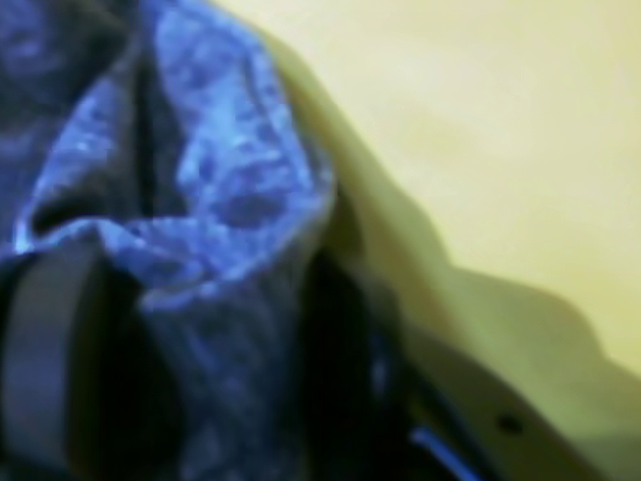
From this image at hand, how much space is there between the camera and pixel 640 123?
0.11m

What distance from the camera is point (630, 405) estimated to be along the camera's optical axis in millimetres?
111

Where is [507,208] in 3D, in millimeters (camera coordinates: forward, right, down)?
(117, 26, -4)

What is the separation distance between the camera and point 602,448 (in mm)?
113

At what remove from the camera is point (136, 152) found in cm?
11.8

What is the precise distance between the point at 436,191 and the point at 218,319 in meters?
0.04

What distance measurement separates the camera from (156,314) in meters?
0.09

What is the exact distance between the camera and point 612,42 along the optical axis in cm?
10.7

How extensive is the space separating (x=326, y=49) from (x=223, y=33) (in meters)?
0.02

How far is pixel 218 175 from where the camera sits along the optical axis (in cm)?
11.5

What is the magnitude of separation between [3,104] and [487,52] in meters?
0.07

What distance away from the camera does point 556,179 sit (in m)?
0.11

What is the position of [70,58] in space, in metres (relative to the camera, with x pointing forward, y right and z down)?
(0.120, -0.038, -0.027)

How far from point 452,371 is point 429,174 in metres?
0.04

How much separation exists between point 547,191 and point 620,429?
3.4 cm

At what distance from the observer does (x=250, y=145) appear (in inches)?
4.65

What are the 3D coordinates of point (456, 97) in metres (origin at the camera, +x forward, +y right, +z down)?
(0.119, 0.019, -0.020)

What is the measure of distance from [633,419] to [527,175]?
0.04 m
